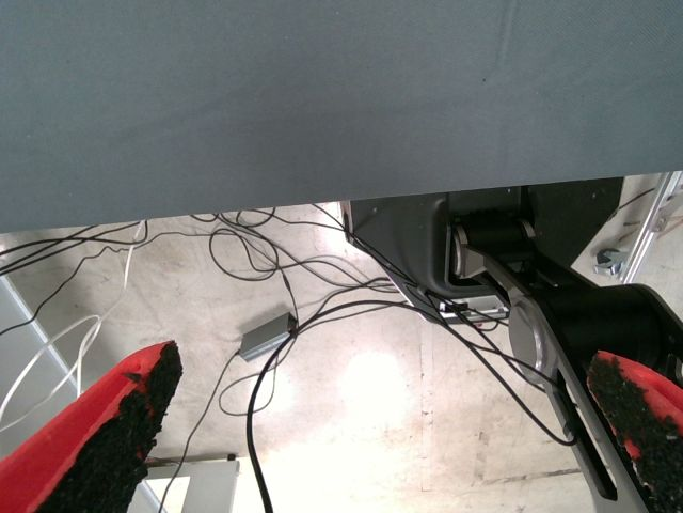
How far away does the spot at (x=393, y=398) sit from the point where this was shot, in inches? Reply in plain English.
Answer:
Looks like 80.2 inches.
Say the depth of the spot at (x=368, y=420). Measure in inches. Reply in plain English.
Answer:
I'd say 84.0 inches.
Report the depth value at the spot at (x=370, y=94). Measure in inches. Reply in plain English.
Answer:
Around 9.5 inches.
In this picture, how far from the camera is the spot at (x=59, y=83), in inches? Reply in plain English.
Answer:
8.9 inches.
